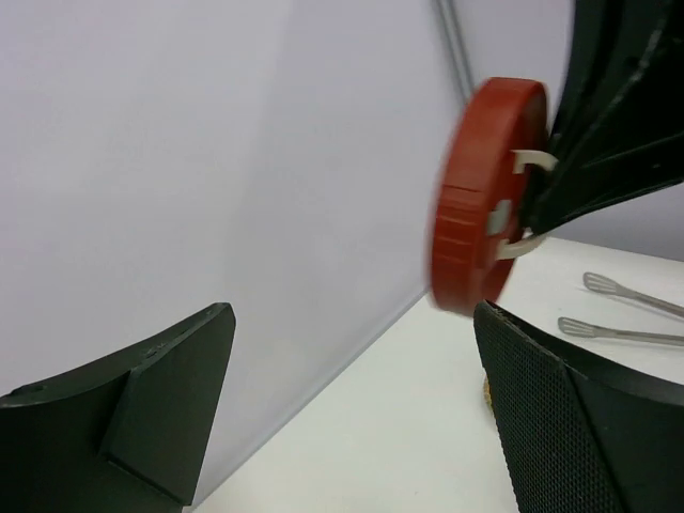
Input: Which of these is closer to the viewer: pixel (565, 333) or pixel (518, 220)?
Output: Pixel (518, 220)
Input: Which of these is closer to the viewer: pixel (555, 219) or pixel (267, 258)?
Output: Pixel (555, 219)
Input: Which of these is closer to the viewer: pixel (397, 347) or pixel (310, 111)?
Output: Pixel (310, 111)
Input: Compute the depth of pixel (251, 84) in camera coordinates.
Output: 633 mm
